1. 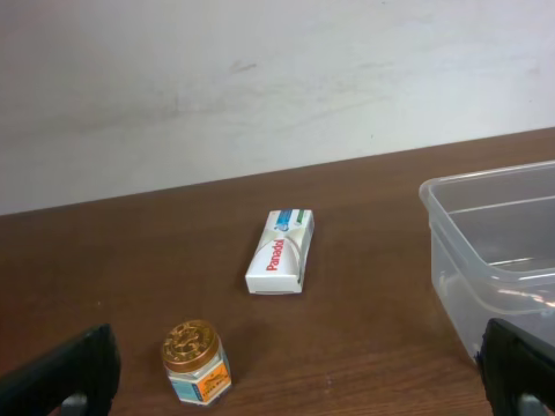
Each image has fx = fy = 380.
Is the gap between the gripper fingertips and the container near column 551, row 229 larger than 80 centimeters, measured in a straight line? No
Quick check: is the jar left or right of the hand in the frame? left
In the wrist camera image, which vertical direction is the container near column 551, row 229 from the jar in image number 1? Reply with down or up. up
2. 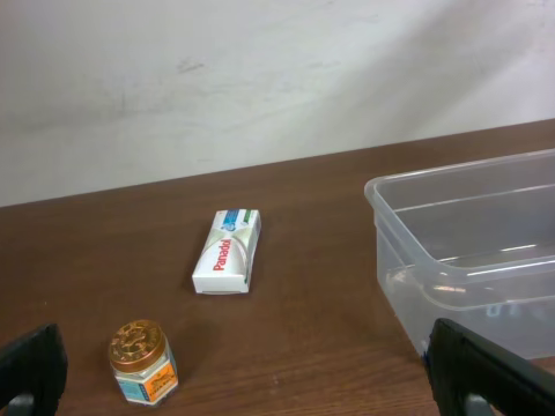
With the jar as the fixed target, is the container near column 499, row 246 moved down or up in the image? down
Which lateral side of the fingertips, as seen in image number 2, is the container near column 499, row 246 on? right
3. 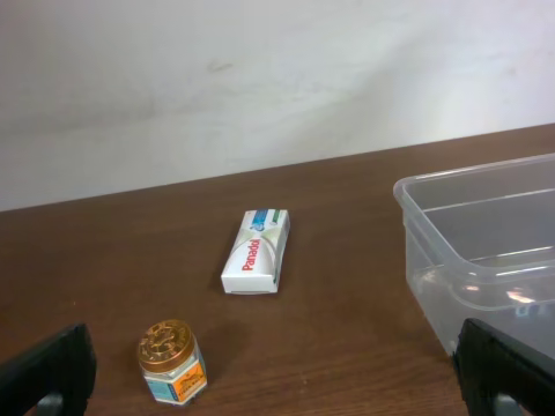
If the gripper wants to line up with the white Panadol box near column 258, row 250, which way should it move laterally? left
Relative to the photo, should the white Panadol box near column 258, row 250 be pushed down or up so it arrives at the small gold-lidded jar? down
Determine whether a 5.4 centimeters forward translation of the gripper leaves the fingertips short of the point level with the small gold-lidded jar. Yes
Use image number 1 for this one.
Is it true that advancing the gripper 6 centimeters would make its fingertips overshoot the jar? No
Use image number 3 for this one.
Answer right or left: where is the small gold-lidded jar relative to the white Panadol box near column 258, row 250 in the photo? left
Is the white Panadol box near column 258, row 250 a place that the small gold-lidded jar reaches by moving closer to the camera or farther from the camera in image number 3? farther
